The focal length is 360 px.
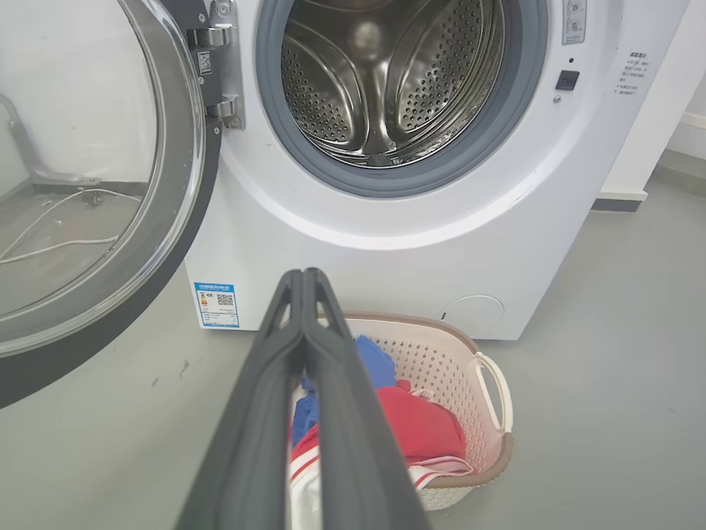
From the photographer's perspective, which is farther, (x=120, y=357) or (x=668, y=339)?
(x=668, y=339)

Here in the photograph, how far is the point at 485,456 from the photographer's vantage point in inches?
17.73

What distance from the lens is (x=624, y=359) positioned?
0.75 meters

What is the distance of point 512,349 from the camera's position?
0.74 metres

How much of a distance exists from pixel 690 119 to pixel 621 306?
1156 millimetres

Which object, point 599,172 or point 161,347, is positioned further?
point 161,347

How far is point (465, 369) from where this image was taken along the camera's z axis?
542mm

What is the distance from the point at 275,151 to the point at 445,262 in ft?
1.02

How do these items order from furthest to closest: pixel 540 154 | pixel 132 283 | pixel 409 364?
pixel 409 364, pixel 540 154, pixel 132 283

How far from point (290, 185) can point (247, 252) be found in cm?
13.0

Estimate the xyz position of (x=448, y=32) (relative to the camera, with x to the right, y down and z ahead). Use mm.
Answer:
(196, -479, 737)

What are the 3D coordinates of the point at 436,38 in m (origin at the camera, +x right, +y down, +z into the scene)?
(0.173, -0.471, 0.745)

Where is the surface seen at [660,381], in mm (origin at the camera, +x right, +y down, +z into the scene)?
(576, 219, 711)

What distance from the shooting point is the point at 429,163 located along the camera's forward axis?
518 millimetres

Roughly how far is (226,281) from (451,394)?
0.40 metres

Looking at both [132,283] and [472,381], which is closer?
[132,283]

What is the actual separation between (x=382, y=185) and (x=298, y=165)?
0.402ft

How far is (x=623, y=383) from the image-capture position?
27.50 inches

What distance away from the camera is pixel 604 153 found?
1.596 feet

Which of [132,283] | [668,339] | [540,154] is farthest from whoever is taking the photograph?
[668,339]

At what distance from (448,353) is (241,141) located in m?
0.43

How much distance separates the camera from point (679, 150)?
61.72 inches

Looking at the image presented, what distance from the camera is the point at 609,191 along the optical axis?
3.890 feet
